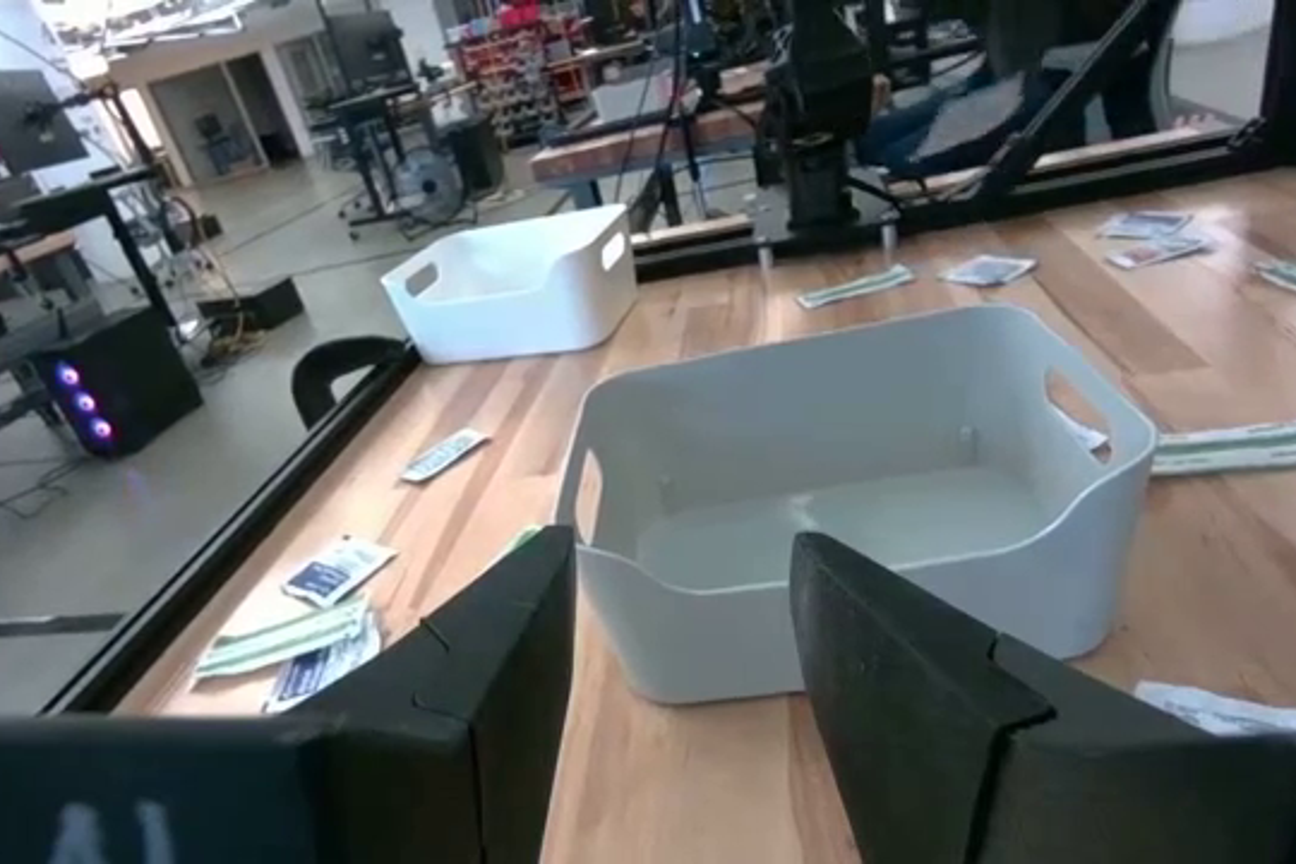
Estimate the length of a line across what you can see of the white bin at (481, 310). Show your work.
Actual size ≈ 20.7 cm
Edge pixels: (396, 310), (633, 271)
Size in pixels = sqrt((633 - 396)^2 + (310 - 271)^2) = 240 px
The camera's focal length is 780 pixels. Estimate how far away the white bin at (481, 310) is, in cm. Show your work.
Depth = focal length * actual size / size in pixels = 780 * 20.7 / 240 = 67.3 cm
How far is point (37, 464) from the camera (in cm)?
332.1
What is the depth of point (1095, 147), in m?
0.69
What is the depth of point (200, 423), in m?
3.23
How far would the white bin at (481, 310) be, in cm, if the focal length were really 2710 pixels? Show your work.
Depth = focal length * actual size / size in pixels = 2710 * 20.7 / 240 = 233.7 cm
